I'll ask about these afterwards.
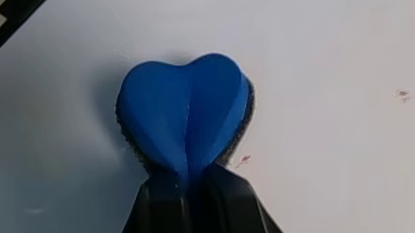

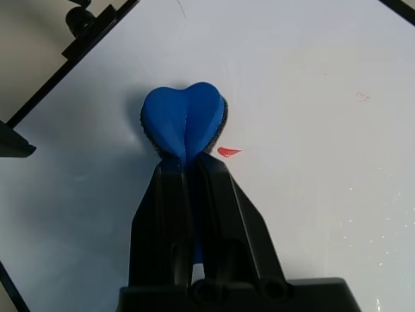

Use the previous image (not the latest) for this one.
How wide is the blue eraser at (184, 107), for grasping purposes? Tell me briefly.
About 3.7 cm.
